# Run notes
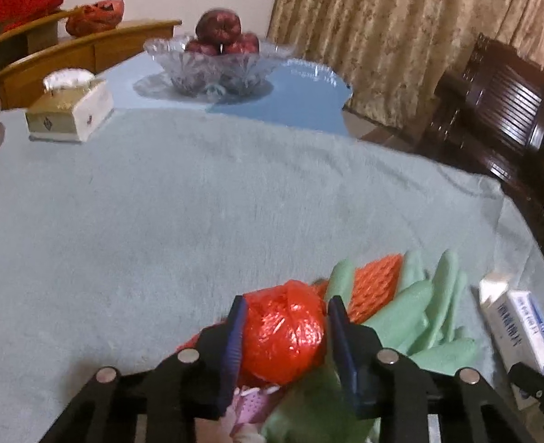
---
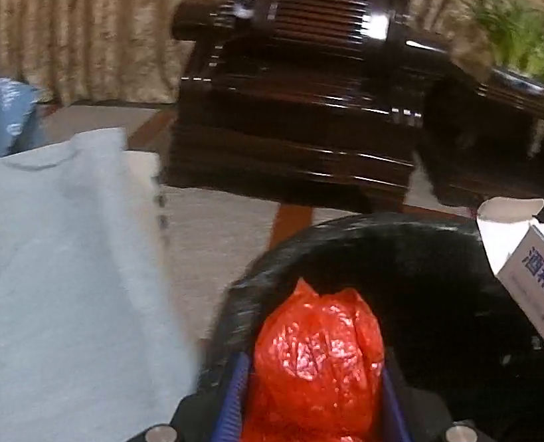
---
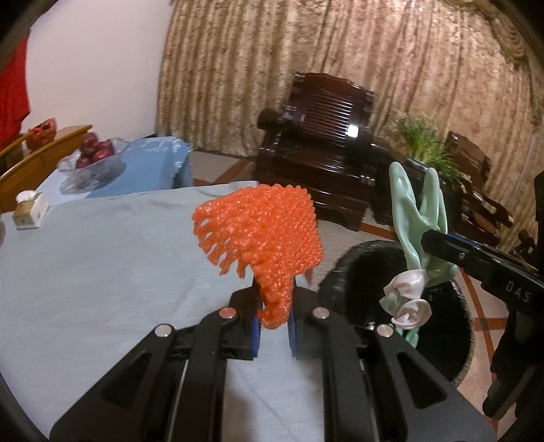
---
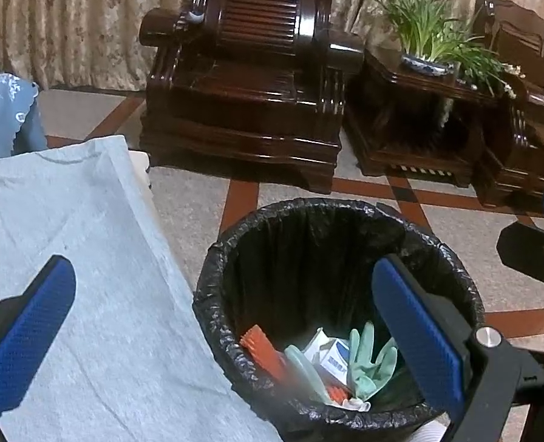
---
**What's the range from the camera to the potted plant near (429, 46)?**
1470 millimeters

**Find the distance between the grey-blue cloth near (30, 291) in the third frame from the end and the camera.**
275 millimeters

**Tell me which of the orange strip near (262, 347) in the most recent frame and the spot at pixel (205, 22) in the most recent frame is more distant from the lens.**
the spot at pixel (205, 22) in the most recent frame

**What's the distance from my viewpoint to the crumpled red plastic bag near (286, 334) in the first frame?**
109 millimeters

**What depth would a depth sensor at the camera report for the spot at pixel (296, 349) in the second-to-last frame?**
70 millimeters

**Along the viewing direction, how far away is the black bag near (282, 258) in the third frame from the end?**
290 millimeters

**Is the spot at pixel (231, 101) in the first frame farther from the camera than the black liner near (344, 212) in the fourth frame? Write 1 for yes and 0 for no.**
0

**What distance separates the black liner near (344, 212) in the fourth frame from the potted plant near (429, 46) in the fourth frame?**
1362 millimeters

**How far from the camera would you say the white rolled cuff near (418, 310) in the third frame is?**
111 millimeters

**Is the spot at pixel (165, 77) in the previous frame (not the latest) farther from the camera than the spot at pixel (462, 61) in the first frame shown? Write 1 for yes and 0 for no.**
1

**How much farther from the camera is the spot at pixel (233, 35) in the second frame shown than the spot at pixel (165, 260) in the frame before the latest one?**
1025 millimeters

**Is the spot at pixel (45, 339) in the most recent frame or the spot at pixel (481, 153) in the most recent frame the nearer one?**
the spot at pixel (45, 339) in the most recent frame

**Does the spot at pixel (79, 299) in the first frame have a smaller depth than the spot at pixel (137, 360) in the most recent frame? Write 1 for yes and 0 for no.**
1

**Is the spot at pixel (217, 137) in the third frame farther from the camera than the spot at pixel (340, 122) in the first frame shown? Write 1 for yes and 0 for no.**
1

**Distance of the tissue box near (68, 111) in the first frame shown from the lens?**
257 millimeters

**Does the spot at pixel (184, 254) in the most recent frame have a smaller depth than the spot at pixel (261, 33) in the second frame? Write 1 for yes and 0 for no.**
1

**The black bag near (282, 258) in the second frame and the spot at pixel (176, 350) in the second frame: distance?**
100 millimeters

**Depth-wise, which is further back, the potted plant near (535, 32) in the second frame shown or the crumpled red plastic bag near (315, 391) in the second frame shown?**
the potted plant

